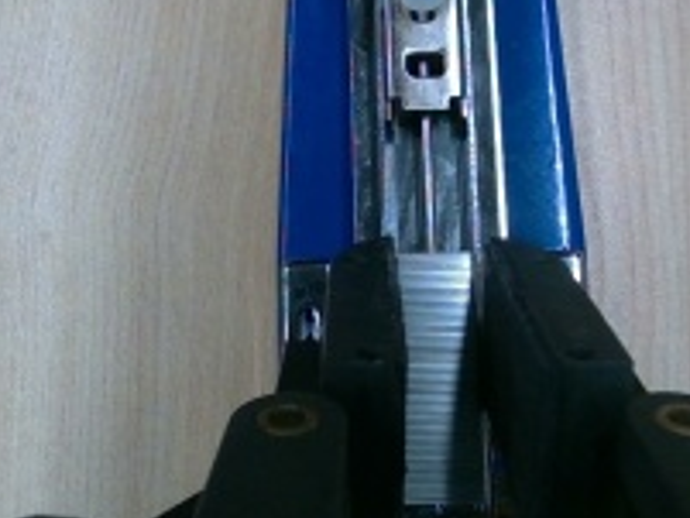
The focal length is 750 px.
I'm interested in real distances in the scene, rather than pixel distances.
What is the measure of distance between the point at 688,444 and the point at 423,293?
38mm

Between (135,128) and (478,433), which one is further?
(135,128)

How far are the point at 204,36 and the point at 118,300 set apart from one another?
57 mm

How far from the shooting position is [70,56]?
15.8 centimetres

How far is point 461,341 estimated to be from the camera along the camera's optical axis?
9.3 centimetres

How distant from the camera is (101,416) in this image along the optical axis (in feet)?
0.495

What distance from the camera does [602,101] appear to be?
145 millimetres

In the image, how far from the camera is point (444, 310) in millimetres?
94

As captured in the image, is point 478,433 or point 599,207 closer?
point 478,433

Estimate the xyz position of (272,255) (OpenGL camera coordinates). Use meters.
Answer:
(-0.014, 0.001, -0.150)

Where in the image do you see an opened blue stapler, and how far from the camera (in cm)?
(430, 66), 12.1 cm

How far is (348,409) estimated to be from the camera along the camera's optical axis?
75 millimetres

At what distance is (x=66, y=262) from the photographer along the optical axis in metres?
0.154

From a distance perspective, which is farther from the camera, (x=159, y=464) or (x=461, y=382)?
(x=159, y=464)

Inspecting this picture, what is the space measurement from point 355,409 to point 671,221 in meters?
0.094

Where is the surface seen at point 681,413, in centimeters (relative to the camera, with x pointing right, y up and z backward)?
(3.2, -1.5, -7.0)

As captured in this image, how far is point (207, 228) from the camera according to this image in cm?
15.2

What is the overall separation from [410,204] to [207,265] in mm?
54
